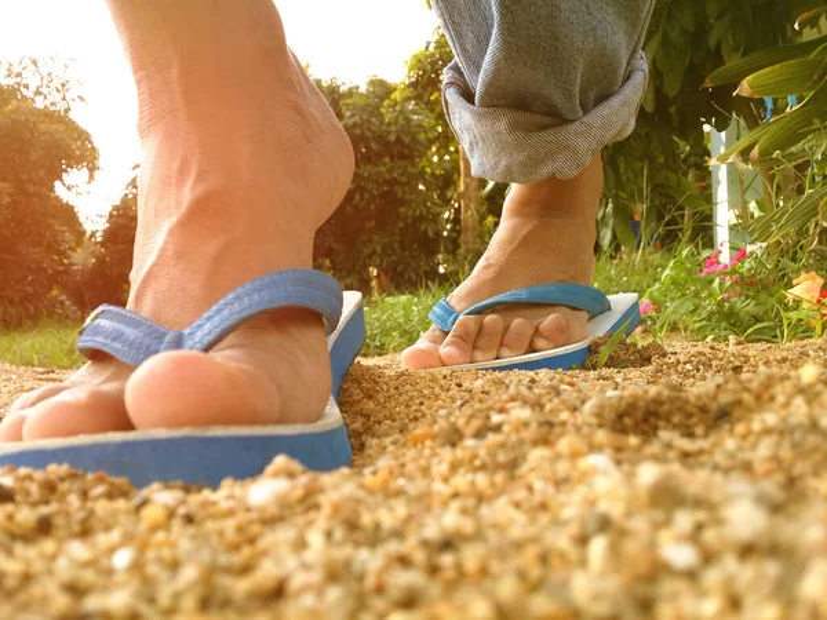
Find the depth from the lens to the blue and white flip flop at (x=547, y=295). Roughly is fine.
Approx. 42 in.

